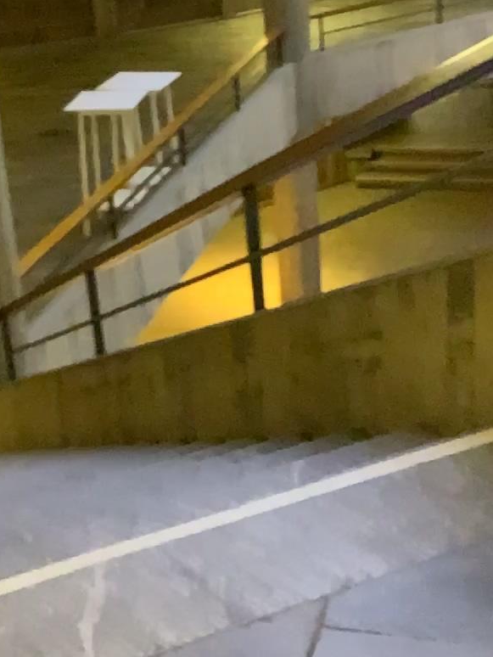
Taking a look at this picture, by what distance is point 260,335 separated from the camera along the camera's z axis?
410cm

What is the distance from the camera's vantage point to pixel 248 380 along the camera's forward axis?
4165mm

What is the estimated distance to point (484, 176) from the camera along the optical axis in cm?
306

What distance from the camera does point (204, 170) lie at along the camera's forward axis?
413 cm

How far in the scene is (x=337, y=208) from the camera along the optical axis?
3672 mm

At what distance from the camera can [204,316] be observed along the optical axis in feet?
15.0
